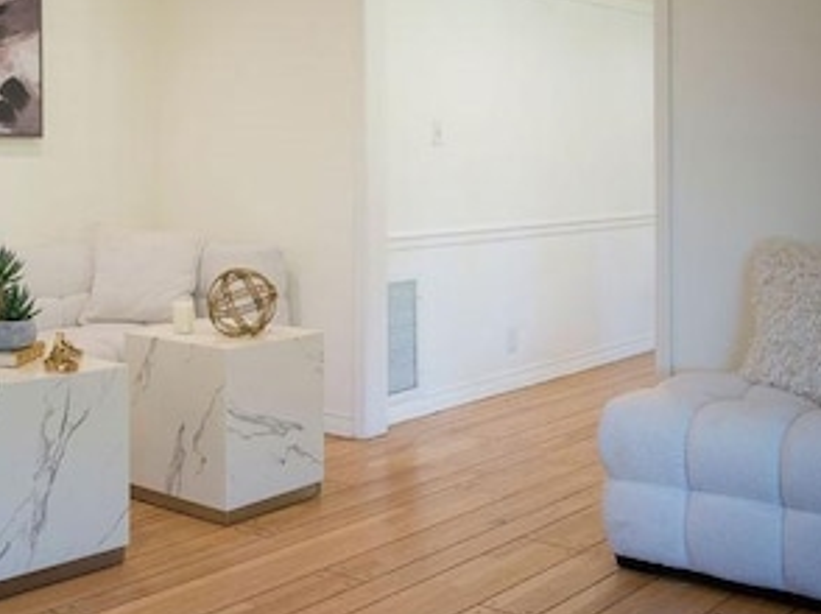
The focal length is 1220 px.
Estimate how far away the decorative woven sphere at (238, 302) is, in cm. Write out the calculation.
Edges: (205, 302), (279, 302)
True span ~ 26.1 cm
Apparent span = 279 - 205 = 74 px
Depth = focal length * true span / apparent span = 1220 * 26.1 / 74 = 430.3 cm
